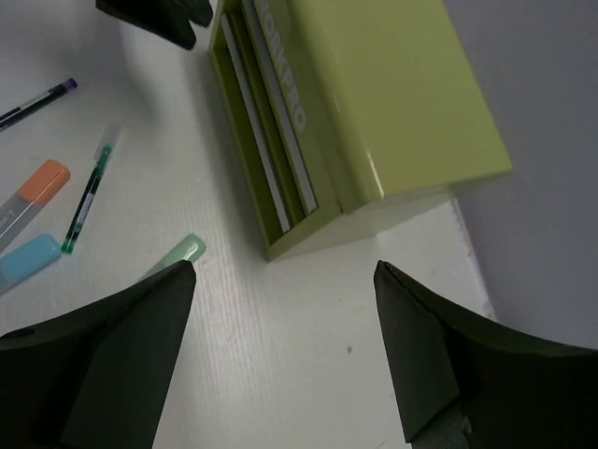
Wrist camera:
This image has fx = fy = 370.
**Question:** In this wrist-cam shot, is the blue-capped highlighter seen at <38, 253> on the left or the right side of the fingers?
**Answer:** Left

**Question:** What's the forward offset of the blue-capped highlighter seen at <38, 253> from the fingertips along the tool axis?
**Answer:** 100 mm

